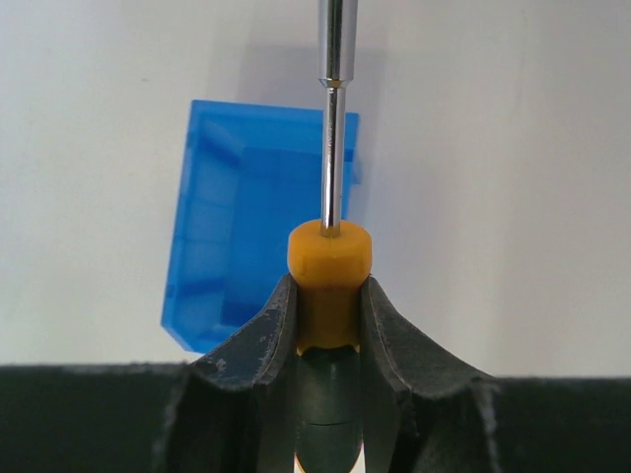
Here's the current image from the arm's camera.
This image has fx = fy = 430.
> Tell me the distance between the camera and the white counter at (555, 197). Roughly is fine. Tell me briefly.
Depth: 43 centimeters.
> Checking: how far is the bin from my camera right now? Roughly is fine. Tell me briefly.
Looks like 44 centimeters.
